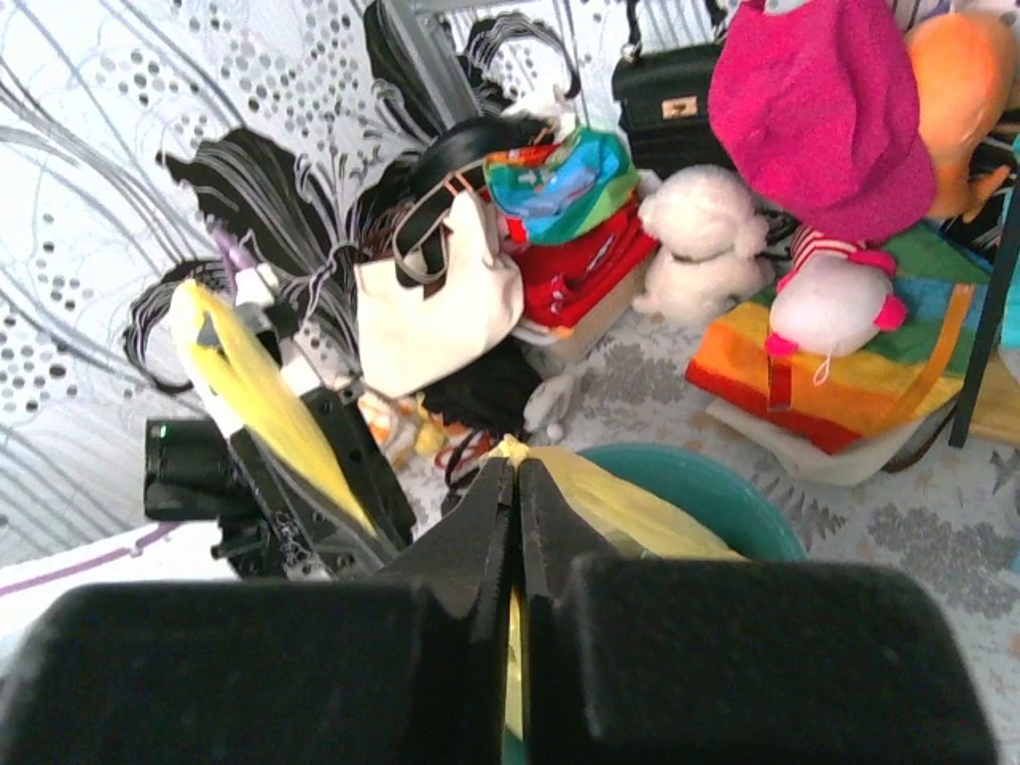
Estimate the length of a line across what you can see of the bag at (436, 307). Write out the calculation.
True span ≈ 18.7 cm
Endpoints: (397, 255), (475, 358)
Apparent span = √((475 − 397)² + (358 − 255)²) = 129 px
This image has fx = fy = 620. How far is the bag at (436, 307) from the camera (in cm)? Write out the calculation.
Distance = focal length × true span / apparent span = 620 × 18.7 / 129 = 89.9 cm
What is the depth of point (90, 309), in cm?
70.0
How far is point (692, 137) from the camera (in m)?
0.698
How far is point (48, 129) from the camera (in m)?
0.625
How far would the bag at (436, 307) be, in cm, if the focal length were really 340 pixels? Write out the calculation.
Distance = focal length × true span / apparent span = 340 × 18.7 / 129 = 49.3 cm
